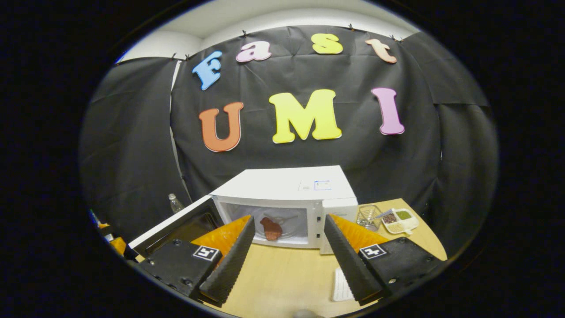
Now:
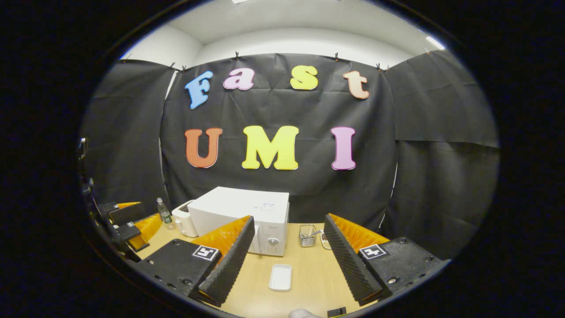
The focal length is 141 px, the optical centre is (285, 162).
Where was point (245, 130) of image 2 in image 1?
[271, 99]
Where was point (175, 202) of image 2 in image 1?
[195, 196]
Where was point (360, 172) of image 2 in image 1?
[407, 138]
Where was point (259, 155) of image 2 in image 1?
[293, 125]
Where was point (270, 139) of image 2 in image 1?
[303, 106]
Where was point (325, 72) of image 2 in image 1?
[345, 39]
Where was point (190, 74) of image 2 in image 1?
[195, 60]
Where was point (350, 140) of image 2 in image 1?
[394, 102]
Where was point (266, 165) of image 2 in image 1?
[303, 136]
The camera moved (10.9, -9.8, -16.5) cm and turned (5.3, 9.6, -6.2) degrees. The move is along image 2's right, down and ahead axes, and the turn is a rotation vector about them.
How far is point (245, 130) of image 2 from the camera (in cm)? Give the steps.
In image 1: (271, 99)
Lens distortion: too large to triangulate
Depth ≈ 88.1 cm
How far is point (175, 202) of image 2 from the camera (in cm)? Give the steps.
In image 1: (195, 196)
Lens distortion: too large to triangulate
Depth ≈ 93.0 cm
